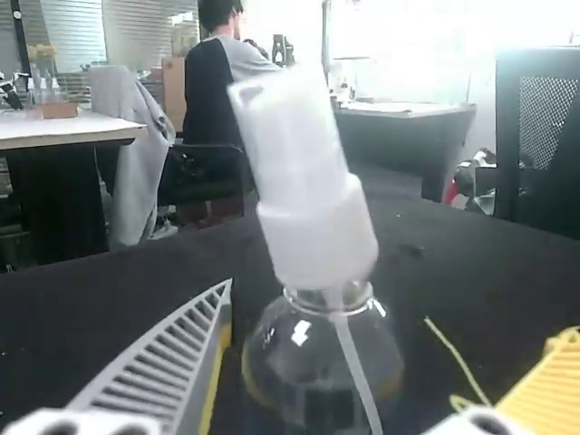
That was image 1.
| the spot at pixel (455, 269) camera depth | 0.34 m |
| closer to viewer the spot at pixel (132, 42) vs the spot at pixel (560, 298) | the spot at pixel (560, 298) |
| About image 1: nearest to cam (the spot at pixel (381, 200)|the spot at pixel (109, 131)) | the spot at pixel (381, 200) |
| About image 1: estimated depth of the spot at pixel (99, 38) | 2.42 m |
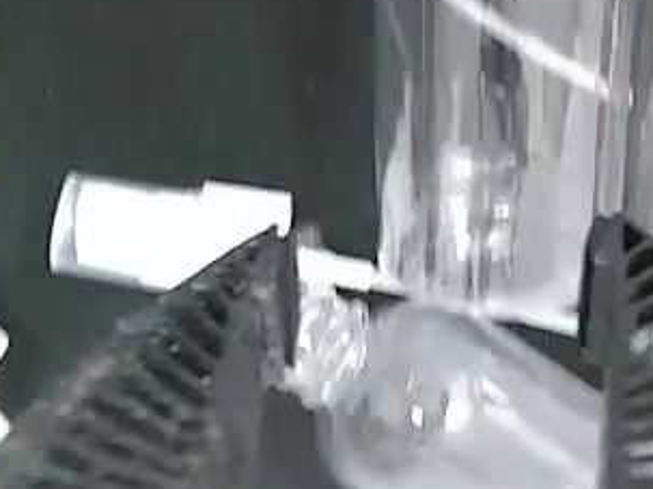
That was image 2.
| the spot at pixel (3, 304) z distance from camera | 0.20 m |
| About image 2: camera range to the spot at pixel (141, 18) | 0.17 m |
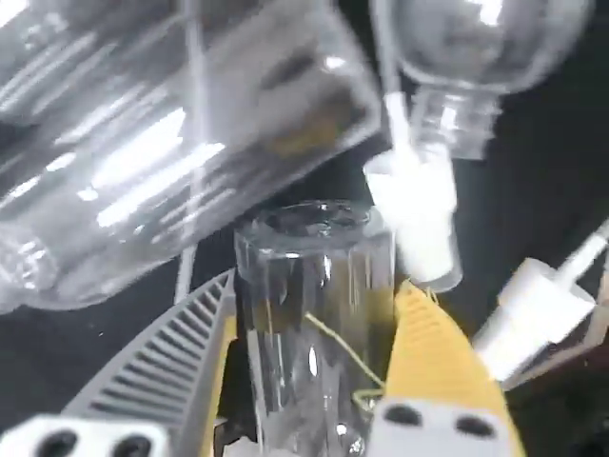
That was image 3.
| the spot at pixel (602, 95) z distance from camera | 0.13 m |
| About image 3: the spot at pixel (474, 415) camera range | 0.08 m |
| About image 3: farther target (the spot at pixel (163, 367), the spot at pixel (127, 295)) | the spot at pixel (127, 295) |
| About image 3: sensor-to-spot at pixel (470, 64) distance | 0.10 m |
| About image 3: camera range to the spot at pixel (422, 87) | 0.11 m |
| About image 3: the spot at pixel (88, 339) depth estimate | 0.15 m |
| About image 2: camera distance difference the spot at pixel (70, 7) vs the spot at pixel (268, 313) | 0.05 m |
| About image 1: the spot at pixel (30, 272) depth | 0.34 m |
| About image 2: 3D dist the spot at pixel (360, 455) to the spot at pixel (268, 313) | 0.06 m |
